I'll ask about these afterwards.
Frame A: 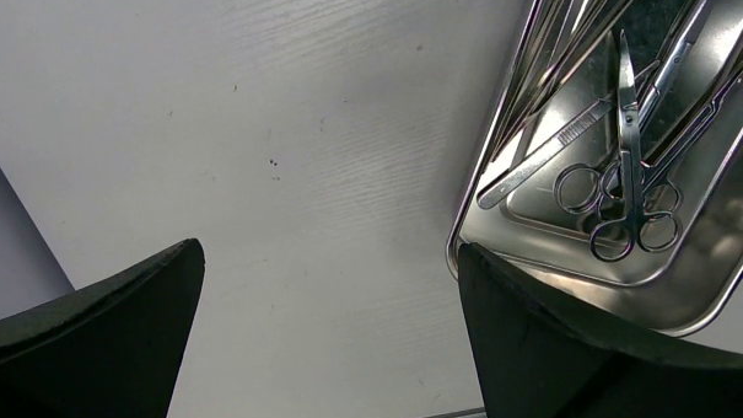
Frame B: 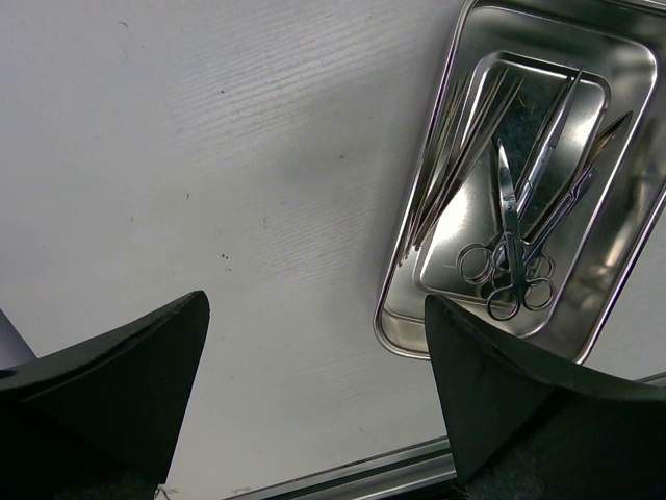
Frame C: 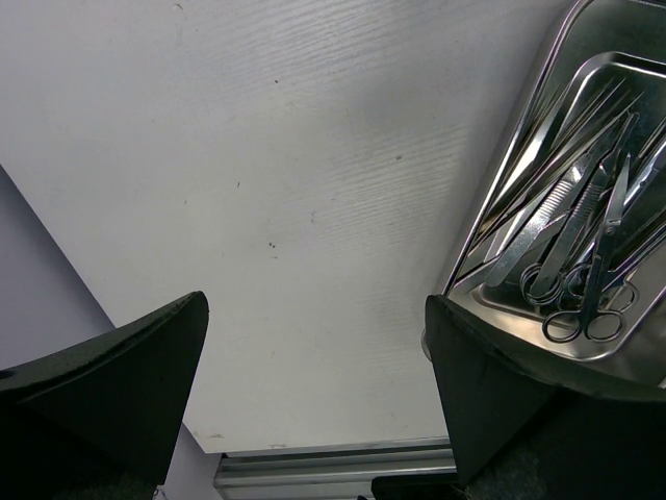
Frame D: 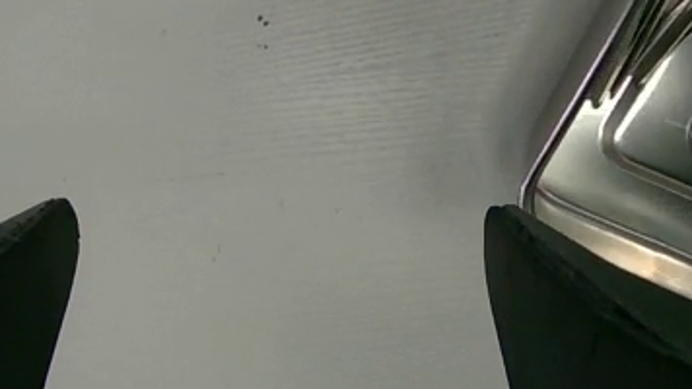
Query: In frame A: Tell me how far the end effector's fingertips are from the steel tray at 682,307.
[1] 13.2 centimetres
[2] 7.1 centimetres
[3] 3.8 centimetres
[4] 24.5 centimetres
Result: 4
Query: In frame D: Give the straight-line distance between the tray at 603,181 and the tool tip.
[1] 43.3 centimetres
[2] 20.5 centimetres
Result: 2
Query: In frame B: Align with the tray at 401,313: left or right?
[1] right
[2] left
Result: 1
